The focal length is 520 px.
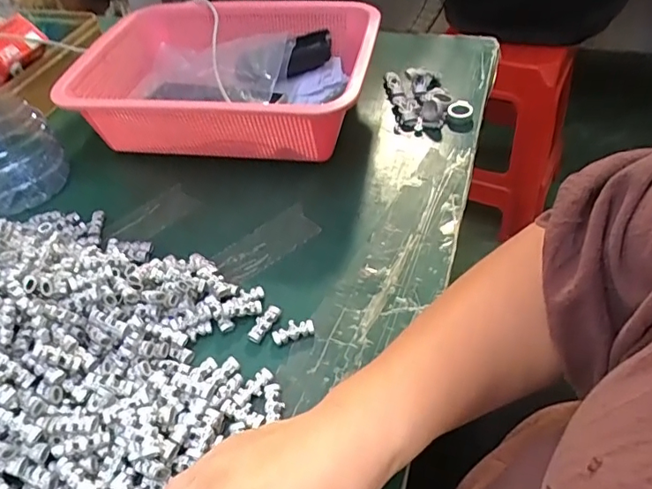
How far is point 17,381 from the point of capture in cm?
32.6

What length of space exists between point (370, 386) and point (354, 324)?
0.338ft

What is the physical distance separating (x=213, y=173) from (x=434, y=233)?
22.8cm

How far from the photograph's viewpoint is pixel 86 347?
14.15 inches

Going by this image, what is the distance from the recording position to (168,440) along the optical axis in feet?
1.027

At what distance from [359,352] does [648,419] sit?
0.634ft

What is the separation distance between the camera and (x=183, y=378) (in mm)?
341

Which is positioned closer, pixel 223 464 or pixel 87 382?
pixel 223 464

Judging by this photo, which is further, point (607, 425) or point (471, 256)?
point (471, 256)

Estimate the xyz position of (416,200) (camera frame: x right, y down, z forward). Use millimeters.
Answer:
(81, -39, 464)

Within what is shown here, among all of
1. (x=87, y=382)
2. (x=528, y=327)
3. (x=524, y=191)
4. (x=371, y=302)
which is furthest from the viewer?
(x=524, y=191)

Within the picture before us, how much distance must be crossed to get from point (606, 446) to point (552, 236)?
12.5cm

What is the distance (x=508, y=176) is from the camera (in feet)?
4.286

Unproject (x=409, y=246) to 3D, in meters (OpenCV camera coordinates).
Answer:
(0.069, 0.002, 0.429)

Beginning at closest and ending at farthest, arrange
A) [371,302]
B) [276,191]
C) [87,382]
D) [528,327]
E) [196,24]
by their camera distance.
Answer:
1. [528,327]
2. [87,382]
3. [371,302]
4. [276,191]
5. [196,24]

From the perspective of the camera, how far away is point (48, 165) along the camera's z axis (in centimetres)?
53.4

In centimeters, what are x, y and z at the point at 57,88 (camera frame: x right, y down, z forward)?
(-25.4, -14.7, 48.7)

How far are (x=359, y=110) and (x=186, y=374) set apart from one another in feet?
1.127

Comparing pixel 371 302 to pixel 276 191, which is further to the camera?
pixel 276 191

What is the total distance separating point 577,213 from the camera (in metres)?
0.302

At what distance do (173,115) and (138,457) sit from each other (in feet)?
0.991

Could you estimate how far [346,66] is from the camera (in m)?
0.578

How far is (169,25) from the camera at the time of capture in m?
0.597
